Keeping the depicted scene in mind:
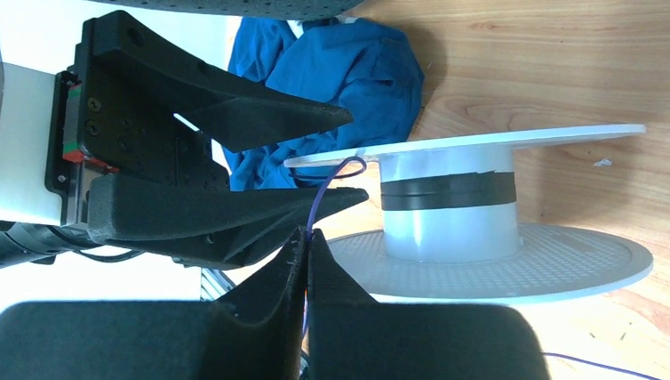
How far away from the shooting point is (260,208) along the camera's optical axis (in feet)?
0.536

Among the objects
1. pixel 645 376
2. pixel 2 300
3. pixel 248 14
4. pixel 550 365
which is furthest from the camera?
pixel 2 300

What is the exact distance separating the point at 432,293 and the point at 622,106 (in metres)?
0.195

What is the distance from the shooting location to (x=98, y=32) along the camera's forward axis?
144 mm

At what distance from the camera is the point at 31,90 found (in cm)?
13.0

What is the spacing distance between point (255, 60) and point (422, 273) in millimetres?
408

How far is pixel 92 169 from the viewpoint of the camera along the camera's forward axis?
0.453ft

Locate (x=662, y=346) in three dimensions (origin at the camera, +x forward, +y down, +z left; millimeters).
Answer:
(252, 101, -211)

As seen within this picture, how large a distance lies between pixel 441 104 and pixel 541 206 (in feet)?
0.405

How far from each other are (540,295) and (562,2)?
0.225m

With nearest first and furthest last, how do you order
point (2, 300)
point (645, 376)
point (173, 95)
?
point (173, 95), point (645, 376), point (2, 300)

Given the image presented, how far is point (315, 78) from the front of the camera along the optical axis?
1.339 feet

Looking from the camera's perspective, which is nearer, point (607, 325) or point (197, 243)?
point (197, 243)

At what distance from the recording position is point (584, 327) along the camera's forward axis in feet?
0.933

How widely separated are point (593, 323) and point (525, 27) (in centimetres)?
22.5

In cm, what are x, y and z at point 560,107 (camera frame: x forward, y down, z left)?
(28.2, -6.0, -16.5)

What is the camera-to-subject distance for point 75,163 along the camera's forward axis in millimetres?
136

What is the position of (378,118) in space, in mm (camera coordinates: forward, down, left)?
(381, -71, -43)

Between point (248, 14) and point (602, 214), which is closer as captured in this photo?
point (602, 214)

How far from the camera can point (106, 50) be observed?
0.140m

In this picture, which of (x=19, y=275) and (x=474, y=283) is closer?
(x=474, y=283)

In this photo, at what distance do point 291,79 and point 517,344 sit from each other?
448mm

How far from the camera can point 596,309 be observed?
27.7 centimetres
